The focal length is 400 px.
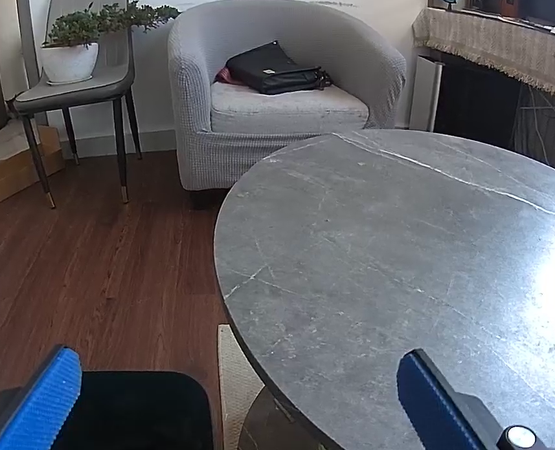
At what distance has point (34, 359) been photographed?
2.455 ft

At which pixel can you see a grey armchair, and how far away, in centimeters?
(278, 95), 121.7 centimeters

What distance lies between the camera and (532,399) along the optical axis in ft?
0.553

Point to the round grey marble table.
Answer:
(453, 276)

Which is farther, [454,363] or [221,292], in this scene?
[221,292]

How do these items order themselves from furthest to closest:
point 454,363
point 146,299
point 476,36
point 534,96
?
point 534,96
point 476,36
point 146,299
point 454,363

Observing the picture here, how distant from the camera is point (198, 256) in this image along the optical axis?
3.640 feet

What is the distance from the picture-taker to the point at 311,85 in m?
1.284

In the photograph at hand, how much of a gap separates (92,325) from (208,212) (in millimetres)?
575

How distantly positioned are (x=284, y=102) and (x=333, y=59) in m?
0.348

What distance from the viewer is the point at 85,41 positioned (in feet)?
3.554

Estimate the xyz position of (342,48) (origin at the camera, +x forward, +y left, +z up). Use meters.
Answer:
(1.283, -0.236, 0.616)

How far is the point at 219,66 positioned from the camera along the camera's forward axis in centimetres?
139.4

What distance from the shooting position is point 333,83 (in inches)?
53.65

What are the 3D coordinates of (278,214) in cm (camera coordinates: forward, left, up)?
(31.5, -0.1, 0.8)

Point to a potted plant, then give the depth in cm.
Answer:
(74, 56), 115.2 cm

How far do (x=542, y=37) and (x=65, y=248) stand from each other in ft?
5.312

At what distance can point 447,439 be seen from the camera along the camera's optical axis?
75 mm

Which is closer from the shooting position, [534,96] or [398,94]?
[398,94]

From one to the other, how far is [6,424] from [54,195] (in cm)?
158.0
